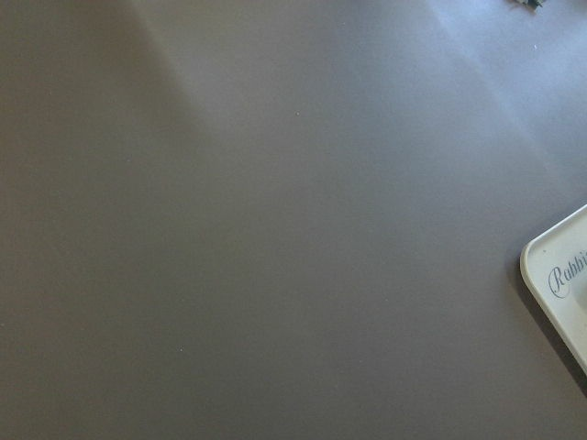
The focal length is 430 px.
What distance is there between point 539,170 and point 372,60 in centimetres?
Estimated: 22.0 cm.

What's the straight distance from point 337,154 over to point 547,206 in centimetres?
Roughly 23.7 cm.

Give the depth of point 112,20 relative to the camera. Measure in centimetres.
That's 38.8 cm.

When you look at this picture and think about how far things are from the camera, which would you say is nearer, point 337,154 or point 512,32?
Going with point 337,154.

